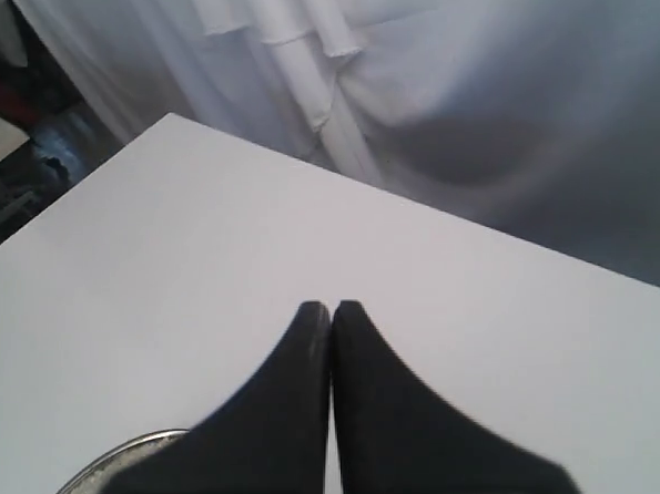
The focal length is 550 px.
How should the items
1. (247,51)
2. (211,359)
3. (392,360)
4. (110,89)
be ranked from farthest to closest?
(110,89), (247,51), (211,359), (392,360)

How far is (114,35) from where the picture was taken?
4.378 feet

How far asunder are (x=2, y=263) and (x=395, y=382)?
892mm

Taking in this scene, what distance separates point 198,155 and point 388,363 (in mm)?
761

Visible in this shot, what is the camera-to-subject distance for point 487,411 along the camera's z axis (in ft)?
1.238

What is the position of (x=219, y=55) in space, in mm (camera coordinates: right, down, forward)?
(-214, -370, 1041)

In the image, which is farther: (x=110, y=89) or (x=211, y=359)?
(x=110, y=89)

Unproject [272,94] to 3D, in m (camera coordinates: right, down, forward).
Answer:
(-0.107, -0.283, 1.000)

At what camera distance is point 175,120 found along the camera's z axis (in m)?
0.931

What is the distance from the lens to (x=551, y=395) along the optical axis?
36.8 cm

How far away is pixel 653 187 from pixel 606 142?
0.068 meters

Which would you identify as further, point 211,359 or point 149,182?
point 149,182

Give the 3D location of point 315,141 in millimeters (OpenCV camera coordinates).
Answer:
(-27, -199, 1014)

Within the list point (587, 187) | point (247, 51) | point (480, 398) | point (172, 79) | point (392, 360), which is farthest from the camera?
point (172, 79)

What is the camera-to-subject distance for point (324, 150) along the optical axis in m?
1.013

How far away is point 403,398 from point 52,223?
88.5cm

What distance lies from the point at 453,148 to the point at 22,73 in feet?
12.304

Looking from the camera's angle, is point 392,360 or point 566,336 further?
point 566,336

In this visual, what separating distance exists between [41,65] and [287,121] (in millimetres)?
3353

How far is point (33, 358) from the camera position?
2.070 feet

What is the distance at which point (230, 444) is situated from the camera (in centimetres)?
6.8

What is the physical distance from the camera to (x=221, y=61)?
3.445 ft

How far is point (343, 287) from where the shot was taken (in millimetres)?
510
